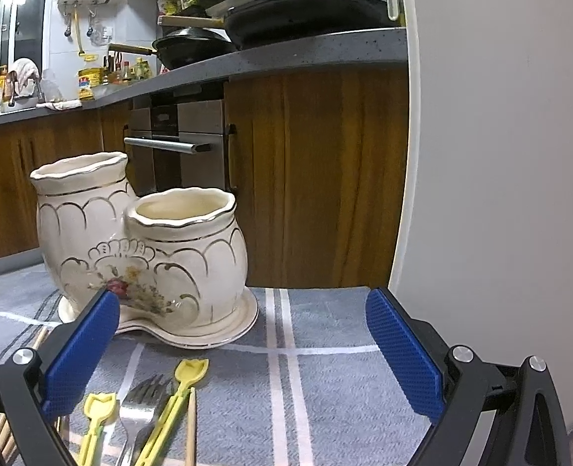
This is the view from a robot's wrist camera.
Depth-wise, which is further back, the grey plaid cloth at pixel 323,384 or the steel fork at pixel 137,413?
grey plaid cloth

Of point 133,416 and the cream ceramic holder at pixel 144,259, is the latter farther from the camera? Write 1 for yes and 0 for no.
1

How much distance lies between point 133,416 and the cream ceramic holder at pixel 144,259, point to point (cm)? Digits only.
10.7

What depth would a depth sensor at the camera report for point 77,370 (cm)? Digits only.
6.8

So how far away from us is point 227,300 in this picture (cm)? Digits only.
21.9

